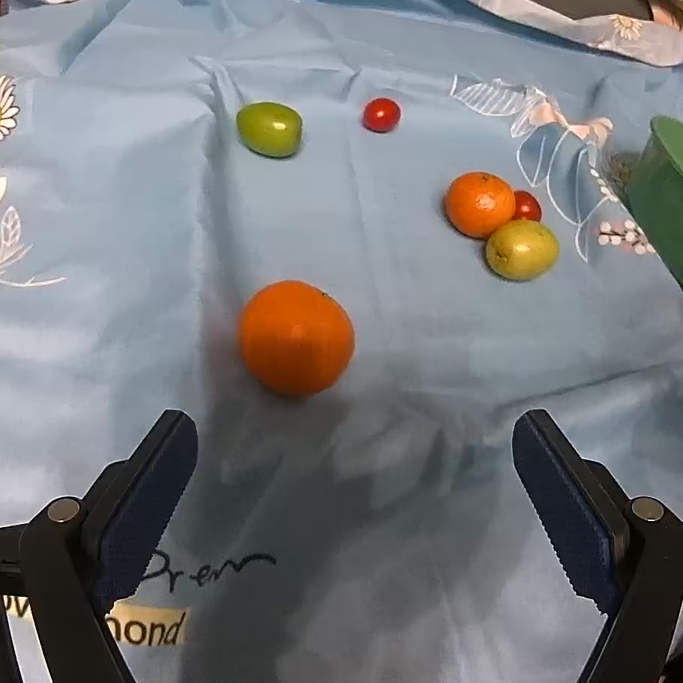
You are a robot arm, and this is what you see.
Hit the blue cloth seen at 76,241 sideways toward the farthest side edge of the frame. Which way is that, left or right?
right
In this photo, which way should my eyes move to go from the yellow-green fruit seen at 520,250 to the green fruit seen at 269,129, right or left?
left
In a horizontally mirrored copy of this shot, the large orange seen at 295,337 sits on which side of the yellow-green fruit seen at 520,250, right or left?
right
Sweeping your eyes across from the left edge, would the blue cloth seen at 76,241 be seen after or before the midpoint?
before
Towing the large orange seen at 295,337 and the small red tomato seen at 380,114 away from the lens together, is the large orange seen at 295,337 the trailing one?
yes
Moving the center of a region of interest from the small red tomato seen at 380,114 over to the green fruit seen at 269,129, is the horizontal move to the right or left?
left
